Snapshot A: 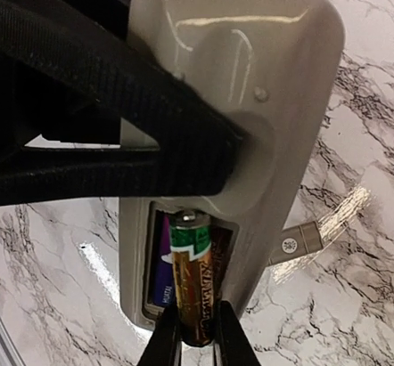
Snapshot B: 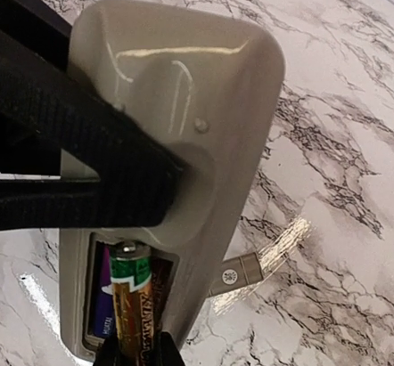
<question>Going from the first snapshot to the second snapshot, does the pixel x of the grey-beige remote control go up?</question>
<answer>No.</answer>
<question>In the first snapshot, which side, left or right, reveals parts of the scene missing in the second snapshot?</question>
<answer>Left.</answer>
